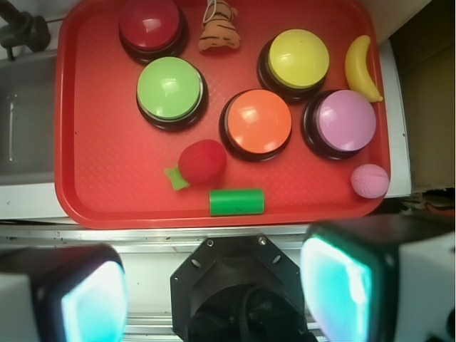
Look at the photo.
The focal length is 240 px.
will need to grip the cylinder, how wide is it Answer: 2.9 cm
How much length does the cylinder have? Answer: 6.2 cm
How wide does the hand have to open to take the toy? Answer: 4.4 cm
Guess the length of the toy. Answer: 6.9 cm
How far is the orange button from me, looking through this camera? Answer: 25.4 cm
